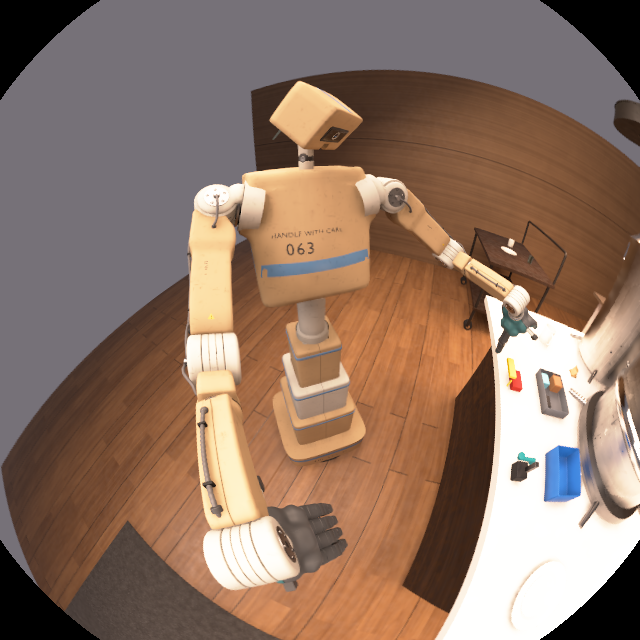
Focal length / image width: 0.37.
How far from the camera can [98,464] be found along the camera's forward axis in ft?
3.38

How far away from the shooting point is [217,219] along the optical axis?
0.43m

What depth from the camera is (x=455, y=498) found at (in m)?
0.82

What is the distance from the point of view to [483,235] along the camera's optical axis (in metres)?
2.20

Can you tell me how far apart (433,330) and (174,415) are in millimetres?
2516

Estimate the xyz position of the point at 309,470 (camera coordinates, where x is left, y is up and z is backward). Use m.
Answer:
(0.066, -0.948, -1.263)

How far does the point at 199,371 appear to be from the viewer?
1.125ft

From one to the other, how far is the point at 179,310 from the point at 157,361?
83.5cm

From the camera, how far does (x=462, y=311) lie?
2435mm

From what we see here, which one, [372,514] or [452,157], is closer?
[372,514]

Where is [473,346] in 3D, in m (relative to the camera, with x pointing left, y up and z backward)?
(-1.554, -0.268, -2.008)

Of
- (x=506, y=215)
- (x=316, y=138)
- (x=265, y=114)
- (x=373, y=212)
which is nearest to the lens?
(x=316, y=138)

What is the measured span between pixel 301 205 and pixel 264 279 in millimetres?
210

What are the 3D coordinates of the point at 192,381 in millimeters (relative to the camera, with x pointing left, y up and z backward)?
(214, -103, -343)

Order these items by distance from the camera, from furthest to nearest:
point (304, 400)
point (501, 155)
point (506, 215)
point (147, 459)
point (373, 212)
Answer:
point (506, 215), point (501, 155), point (147, 459), point (304, 400), point (373, 212)

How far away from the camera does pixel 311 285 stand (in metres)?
0.62

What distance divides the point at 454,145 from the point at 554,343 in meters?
2.78

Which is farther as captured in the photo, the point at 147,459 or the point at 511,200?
the point at 511,200

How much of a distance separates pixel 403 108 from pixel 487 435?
362.9 centimetres

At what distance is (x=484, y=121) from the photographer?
167.7cm

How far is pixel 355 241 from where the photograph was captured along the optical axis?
606 mm

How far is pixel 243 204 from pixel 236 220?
0.155ft

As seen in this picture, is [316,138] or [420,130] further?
[420,130]
